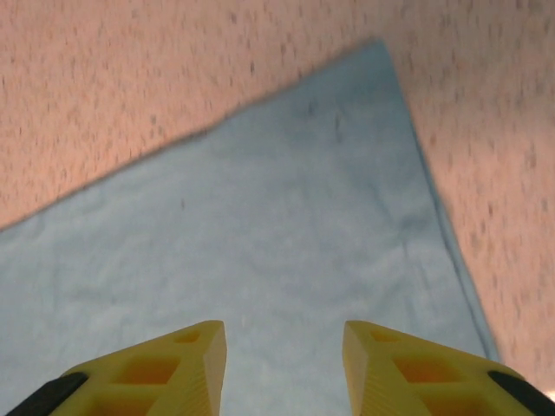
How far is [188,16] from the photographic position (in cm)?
20.3

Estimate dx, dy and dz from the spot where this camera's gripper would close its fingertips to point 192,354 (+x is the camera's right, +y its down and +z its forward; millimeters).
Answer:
(-20, -5, -22)

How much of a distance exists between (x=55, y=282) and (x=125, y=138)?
0.394 feet

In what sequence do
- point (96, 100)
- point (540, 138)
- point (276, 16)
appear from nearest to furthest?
point (540, 138) < point (276, 16) < point (96, 100)

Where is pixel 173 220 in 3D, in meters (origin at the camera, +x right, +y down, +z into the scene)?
(-0.066, 0.006, 0.213)

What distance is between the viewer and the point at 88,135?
0.754 ft

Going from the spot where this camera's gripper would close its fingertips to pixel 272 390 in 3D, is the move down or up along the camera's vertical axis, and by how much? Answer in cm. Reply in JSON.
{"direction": "down", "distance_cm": 7.0}

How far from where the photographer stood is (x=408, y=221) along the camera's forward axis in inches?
6.74

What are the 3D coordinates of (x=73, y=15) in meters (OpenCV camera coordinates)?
(-0.140, -0.134, 0.229)

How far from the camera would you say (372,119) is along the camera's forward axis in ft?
0.571

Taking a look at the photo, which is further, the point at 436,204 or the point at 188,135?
the point at 188,135

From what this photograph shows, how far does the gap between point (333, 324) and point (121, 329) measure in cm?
14.4

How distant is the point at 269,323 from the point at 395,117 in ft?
0.434

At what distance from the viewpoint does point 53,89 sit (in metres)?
0.237

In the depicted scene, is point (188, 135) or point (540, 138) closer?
point (540, 138)

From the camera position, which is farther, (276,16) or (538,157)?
(276,16)

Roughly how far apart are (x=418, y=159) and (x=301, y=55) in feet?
0.273

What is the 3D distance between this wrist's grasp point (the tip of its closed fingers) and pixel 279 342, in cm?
11.0

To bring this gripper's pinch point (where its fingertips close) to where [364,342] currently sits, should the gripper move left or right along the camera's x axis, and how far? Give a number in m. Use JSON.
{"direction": "right", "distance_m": 0.018}

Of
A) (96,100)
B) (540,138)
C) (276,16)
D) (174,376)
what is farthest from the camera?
(96,100)

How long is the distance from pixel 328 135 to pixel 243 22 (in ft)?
0.273

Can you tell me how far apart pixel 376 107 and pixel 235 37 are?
0.091 metres

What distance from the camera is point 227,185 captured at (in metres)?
0.200

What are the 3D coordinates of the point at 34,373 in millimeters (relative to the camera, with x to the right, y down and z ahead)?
(-186, 124, 256)

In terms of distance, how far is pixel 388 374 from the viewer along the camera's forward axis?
62mm

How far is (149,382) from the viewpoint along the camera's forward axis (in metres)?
0.072

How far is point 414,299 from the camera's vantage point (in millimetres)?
172
